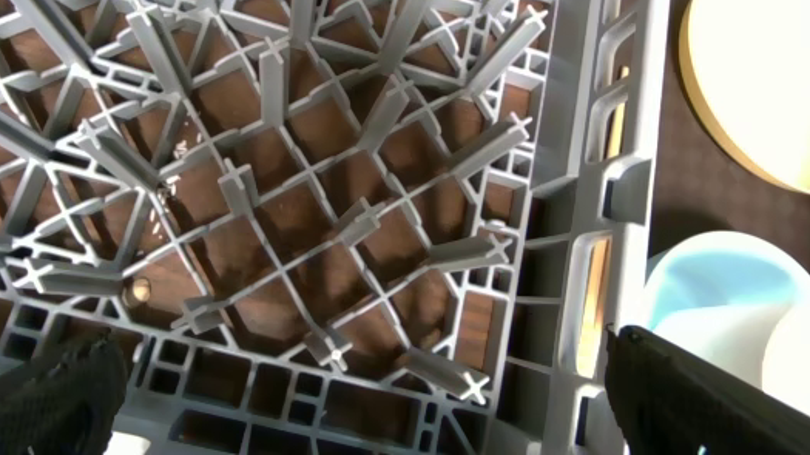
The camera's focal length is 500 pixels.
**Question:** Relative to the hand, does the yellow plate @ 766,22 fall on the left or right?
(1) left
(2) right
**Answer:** (2) right

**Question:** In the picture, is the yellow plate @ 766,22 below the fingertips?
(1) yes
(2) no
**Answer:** (2) no

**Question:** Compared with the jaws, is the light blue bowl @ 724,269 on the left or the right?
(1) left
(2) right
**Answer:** (2) right

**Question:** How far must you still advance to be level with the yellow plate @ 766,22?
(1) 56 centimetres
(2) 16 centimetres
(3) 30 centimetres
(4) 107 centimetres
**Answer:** (3) 30 centimetres

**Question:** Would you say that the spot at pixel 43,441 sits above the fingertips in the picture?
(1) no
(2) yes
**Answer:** (1) no

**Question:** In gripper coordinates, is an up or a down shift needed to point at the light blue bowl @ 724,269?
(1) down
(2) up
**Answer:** (1) down

